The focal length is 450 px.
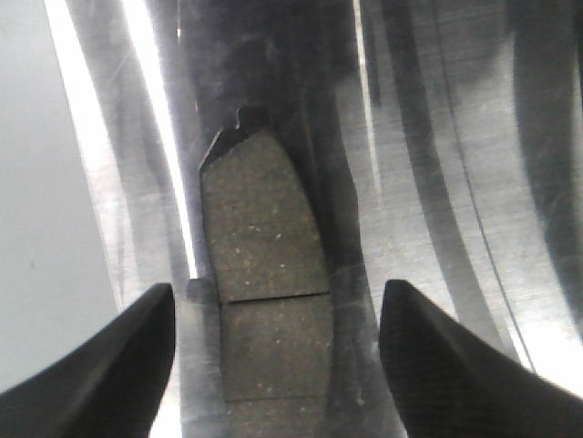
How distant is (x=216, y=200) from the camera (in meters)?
0.133

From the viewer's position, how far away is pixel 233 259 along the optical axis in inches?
5.32

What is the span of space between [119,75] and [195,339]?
8.7cm

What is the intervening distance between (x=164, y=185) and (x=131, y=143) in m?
0.016

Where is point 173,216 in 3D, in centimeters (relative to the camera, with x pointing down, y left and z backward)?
(0.5, 3.5, -14.4)

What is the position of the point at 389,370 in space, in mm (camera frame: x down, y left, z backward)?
(44, -28, -116)

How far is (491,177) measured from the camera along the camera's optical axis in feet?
0.477

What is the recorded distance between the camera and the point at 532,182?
14.6cm

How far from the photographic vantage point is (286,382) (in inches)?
5.43

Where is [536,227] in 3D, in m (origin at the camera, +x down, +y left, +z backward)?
(0.009, -0.084, -0.148)

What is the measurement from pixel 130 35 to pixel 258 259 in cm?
7.9

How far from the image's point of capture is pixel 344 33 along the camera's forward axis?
139 millimetres

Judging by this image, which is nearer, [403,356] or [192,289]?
[403,356]

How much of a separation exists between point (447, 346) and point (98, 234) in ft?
0.399

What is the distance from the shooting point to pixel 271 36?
13.8 cm

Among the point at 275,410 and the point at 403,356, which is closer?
the point at 403,356

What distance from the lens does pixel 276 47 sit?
0.455 ft

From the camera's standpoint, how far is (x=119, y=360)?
7.9 cm

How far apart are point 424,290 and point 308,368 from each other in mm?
46

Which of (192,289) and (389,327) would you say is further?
(192,289)

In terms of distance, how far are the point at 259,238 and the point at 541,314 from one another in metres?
0.099
